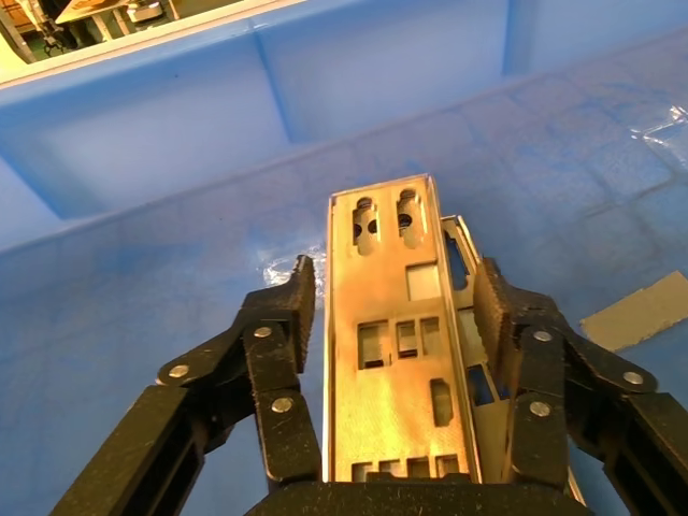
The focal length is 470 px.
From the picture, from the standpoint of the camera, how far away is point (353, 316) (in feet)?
0.558

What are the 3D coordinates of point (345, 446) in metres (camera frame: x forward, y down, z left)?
(0.142, 0.058, -0.001)

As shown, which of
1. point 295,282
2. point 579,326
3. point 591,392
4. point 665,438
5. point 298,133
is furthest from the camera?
point 298,133

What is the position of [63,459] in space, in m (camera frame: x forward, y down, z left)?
(0.177, 0.074, 0.103)

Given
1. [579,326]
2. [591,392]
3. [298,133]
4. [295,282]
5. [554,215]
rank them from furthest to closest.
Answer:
[298,133]
[554,215]
[579,326]
[295,282]
[591,392]

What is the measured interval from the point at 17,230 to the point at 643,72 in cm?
34.4

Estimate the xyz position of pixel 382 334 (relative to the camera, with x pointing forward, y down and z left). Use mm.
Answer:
(165, 27, -14)

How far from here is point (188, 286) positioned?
217 millimetres

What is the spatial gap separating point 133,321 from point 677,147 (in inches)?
10.41

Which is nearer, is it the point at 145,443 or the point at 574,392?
the point at 145,443

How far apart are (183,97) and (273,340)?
15.2 cm

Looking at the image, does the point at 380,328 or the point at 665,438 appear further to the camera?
the point at 380,328

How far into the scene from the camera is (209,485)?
162 millimetres

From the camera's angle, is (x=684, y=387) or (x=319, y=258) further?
(x=319, y=258)

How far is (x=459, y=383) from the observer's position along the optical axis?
0.481 feet

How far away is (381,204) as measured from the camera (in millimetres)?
198

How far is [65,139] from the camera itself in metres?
0.220

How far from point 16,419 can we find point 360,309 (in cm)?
14.4

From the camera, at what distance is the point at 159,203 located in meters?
0.254

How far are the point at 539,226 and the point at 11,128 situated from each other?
233 millimetres

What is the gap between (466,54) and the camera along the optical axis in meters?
0.242

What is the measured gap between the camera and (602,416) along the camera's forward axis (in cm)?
10.2

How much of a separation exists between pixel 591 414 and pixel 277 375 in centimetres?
7.3
